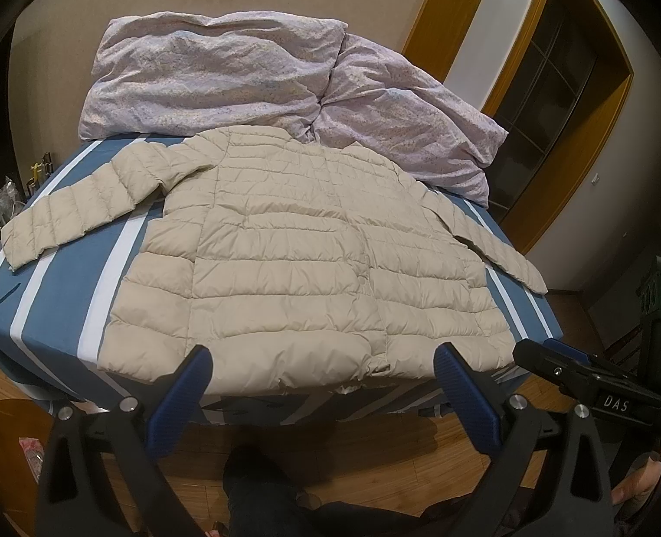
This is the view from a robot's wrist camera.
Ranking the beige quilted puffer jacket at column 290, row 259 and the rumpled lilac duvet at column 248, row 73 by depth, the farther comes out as the rumpled lilac duvet.
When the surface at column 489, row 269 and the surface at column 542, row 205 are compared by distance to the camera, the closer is the surface at column 489, row 269.
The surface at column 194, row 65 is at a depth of 419 mm.
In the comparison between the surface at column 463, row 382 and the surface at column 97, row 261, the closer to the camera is the surface at column 463, row 382.
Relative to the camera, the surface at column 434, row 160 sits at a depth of 641 mm.
